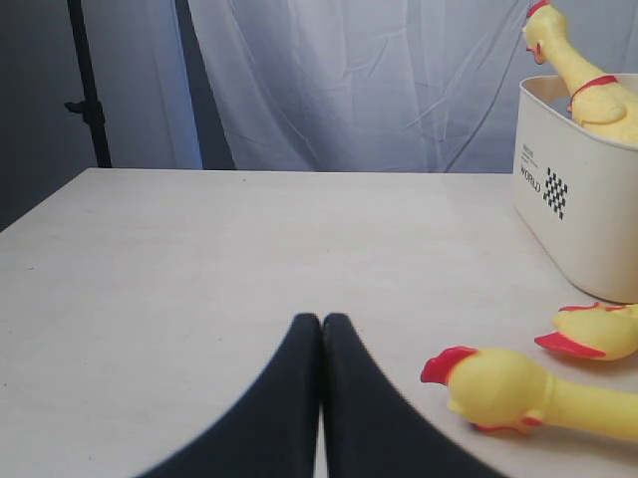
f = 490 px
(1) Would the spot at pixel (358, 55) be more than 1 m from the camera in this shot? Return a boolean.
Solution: false
